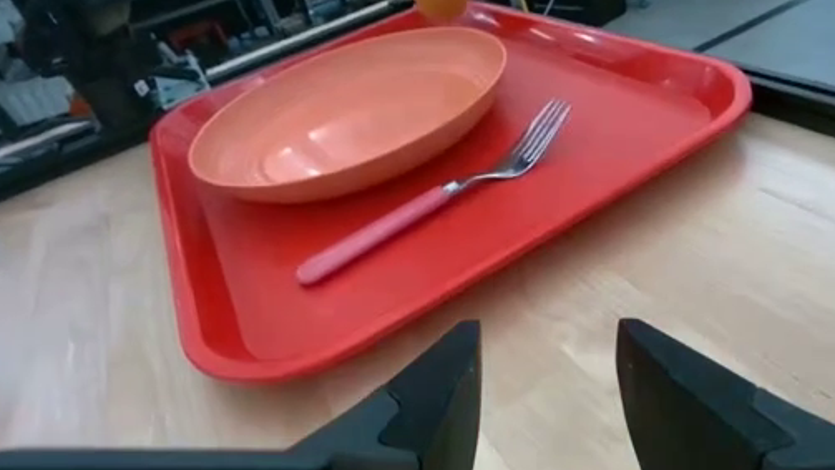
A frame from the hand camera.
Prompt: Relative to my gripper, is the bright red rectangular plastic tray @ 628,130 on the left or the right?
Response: right

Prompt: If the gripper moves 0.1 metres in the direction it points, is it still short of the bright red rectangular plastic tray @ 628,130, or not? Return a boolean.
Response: true

